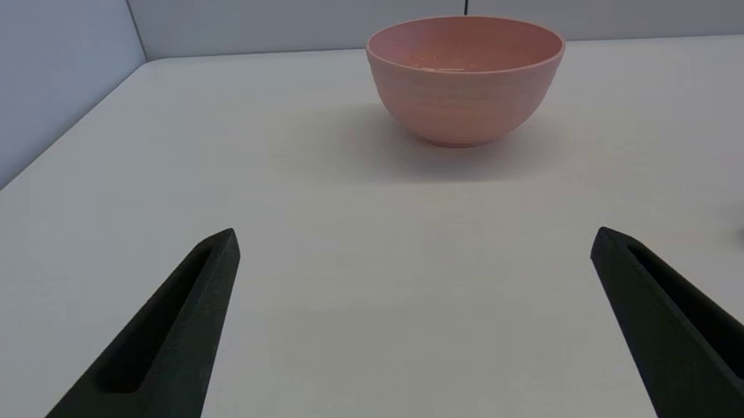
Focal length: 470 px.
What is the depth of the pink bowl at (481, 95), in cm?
33.7
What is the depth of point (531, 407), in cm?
20.2
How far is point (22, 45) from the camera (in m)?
0.38
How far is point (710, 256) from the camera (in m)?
0.27
